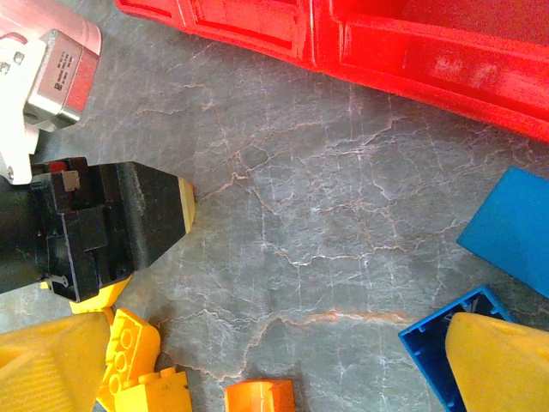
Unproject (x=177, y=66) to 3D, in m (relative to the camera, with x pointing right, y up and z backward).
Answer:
(-0.086, 0.117, -0.286)

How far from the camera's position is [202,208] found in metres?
0.238

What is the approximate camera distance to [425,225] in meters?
0.153

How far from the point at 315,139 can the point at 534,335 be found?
141 mm

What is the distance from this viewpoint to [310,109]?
201mm

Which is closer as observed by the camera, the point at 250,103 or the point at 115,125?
the point at 250,103

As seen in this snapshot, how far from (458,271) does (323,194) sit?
0.076 meters

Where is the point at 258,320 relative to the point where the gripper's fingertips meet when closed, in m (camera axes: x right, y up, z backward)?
(-0.012, -0.033, -0.102)

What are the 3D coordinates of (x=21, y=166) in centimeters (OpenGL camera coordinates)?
(-12.2, 1.7, -15.9)

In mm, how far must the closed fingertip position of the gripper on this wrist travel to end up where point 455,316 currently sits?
48

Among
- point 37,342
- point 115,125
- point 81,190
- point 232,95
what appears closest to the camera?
point 37,342

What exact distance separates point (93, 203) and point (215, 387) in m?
0.130

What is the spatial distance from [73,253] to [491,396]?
15.9 cm

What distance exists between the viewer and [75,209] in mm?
166

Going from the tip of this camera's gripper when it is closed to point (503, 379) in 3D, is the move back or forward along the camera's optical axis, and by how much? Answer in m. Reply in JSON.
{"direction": "back", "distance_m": 0.022}

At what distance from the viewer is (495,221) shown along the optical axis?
0.112 meters

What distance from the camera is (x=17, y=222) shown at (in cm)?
15.0

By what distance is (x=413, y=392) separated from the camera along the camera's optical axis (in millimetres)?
144

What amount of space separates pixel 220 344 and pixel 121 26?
343 mm

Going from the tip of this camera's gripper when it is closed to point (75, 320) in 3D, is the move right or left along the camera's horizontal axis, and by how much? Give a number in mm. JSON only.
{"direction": "left", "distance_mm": 51}

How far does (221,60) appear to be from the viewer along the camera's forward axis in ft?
0.836

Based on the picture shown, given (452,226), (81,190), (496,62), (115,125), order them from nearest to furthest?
(496,62), (452,226), (81,190), (115,125)

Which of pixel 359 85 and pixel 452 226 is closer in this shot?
pixel 452 226

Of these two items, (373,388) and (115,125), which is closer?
(373,388)

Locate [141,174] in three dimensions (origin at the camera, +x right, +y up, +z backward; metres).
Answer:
(-0.074, 0.015, -0.182)

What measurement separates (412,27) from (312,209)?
0.099 metres

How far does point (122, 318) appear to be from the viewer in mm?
235
